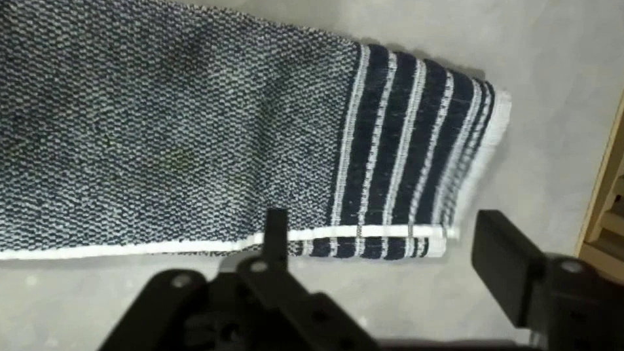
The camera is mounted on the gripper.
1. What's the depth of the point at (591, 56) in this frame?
Approx. 37 centimetres.
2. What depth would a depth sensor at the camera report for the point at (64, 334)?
Approx. 29 centimetres.
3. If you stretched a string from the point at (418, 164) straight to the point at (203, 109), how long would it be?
Approx. 14 centimetres.
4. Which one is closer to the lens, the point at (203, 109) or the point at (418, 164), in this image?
The point at (203, 109).
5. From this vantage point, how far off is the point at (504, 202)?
Approx. 39 centimetres.
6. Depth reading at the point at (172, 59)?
Approx. 26 centimetres.
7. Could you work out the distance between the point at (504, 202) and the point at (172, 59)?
Approx. 27 centimetres.
